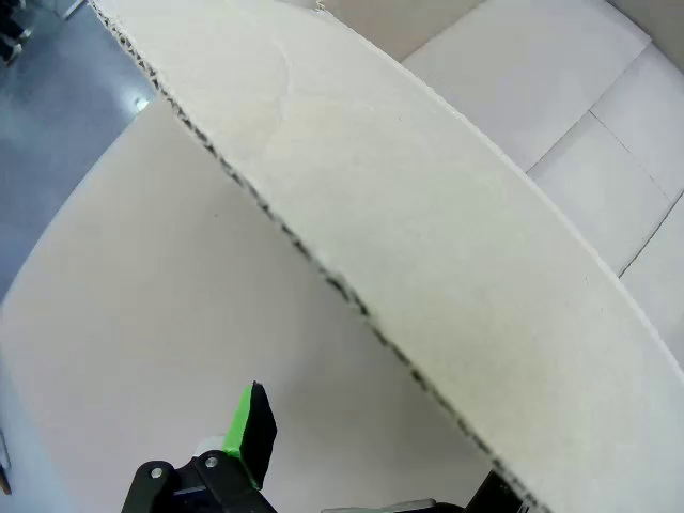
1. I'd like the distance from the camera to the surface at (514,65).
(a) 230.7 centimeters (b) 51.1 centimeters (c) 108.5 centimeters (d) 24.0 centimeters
(d) 24.0 centimeters
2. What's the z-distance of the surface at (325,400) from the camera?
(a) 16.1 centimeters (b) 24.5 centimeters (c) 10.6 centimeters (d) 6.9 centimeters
(b) 24.5 centimeters
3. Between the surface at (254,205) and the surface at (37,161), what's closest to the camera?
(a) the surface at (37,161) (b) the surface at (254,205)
(b) the surface at (254,205)
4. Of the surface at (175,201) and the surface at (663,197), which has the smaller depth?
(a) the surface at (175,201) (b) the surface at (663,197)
(b) the surface at (663,197)
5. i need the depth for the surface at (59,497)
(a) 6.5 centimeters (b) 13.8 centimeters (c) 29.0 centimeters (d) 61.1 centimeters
(c) 29.0 centimeters
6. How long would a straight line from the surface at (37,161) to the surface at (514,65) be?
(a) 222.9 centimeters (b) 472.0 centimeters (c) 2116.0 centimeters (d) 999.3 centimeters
(a) 222.9 centimeters
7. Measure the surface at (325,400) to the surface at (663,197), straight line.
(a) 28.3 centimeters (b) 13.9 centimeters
(a) 28.3 centimeters
